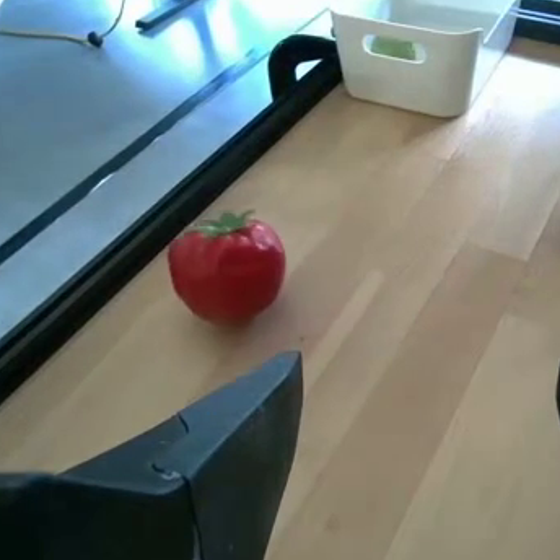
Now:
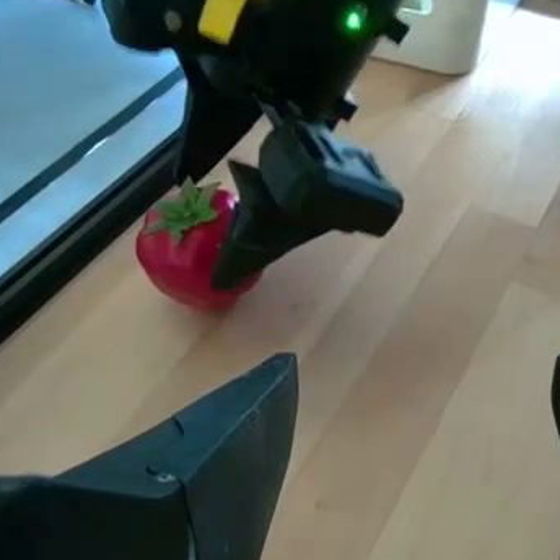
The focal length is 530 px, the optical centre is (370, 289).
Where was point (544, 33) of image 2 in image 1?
[531, 77]
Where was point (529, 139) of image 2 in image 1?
[519, 177]
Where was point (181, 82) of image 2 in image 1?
[185, 119]
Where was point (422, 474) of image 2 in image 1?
[425, 494]
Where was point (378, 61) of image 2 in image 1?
[374, 104]
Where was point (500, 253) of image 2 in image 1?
[494, 285]
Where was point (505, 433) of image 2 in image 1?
[502, 455]
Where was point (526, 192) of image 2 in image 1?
[517, 228]
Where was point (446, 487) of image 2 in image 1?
[448, 506]
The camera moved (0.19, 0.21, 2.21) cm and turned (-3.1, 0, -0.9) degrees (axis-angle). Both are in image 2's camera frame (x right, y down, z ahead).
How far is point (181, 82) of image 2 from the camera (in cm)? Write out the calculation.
Match in image 1: (185, 119)
Lens distortion: small
With the camera's turn undone = (185, 119) rotated by (3.1, 0, 0.9) degrees = (184, 84)
Disparity in x = 184 - 181 = 3 px, too small to triangulate
Depth by eye ≈ 192.4 cm
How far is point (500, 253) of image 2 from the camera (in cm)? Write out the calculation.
Match in image 1: (494, 285)
Lens distortion: small
With the camera's turn undone = (494, 285) rotated by (3.1, 0, 0.9) degrees = (494, 258)
Disparity in x = 494 - 500 = -6 px, too small to triangulate
Depth by eye ≈ 33.0 cm
